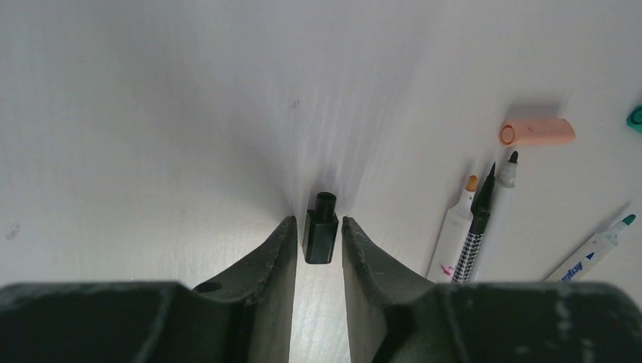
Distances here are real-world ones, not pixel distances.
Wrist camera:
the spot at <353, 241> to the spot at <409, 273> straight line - 29 millimetres
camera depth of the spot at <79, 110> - 112 millimetres
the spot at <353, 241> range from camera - 109 millimetres
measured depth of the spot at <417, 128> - 140 millimetres
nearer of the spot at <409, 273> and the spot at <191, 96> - the spot at <409, 273>
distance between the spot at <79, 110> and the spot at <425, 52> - 128 millimetres
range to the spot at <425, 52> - 126 millimetres
